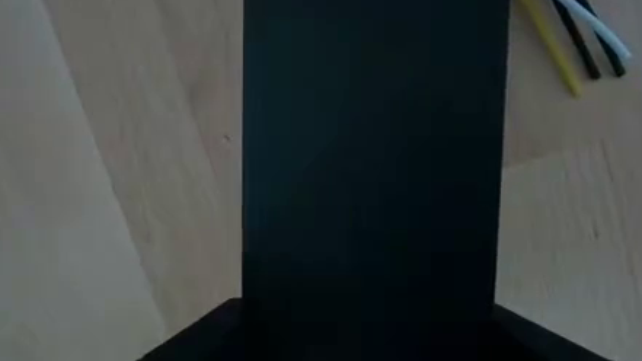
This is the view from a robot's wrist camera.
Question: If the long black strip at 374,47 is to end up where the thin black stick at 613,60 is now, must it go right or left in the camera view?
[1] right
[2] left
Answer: 1

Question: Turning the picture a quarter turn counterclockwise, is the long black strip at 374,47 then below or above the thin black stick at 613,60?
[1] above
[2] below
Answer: 2

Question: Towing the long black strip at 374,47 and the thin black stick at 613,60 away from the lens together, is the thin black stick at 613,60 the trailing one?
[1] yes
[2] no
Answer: 2

